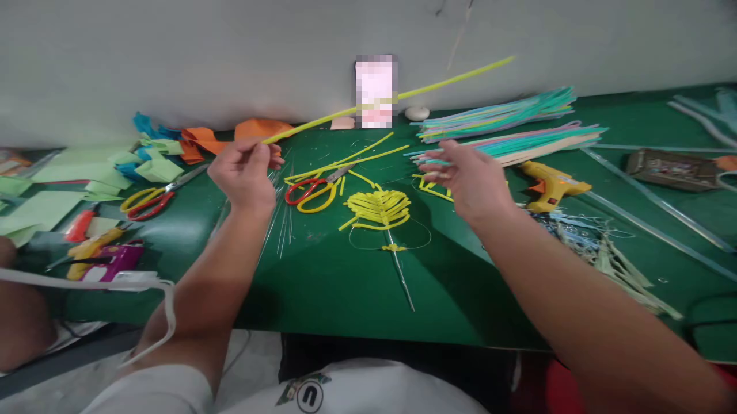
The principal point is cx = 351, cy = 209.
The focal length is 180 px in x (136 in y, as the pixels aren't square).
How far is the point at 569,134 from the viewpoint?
1.077ft

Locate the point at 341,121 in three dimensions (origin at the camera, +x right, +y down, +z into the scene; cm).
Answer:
(-2.7, -30.7, 47.7)

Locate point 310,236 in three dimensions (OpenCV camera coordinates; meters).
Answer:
(-0.077, 0.066, 0.334)

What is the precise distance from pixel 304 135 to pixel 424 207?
1.296ft

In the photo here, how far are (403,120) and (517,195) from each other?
33.2 centimetres

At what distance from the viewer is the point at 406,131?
16.93 inches

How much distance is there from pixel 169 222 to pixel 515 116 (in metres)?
0.81

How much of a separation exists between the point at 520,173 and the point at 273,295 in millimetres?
533

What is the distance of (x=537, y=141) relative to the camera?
1.080ft

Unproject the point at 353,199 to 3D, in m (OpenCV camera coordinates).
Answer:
(0.004, -0.026, 0.346)

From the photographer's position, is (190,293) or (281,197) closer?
(190,293)

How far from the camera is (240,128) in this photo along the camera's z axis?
46.2 centimetres

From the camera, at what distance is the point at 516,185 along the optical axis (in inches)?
13.11

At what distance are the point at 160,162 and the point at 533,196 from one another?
31.45 inches

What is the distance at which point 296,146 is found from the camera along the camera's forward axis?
18.20 inches

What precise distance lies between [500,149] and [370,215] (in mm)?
291

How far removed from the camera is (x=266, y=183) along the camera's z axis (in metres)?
0.22

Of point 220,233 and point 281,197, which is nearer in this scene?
point 220,233

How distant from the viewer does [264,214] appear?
0.792ft

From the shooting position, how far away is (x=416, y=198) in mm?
340

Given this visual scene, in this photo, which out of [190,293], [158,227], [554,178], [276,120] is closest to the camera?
[190,293]

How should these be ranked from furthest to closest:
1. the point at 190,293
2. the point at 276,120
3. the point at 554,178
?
the point at 276,120 → the point at 554,178 → the point at 190,293

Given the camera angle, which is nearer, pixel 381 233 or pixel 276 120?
pixel 381 233
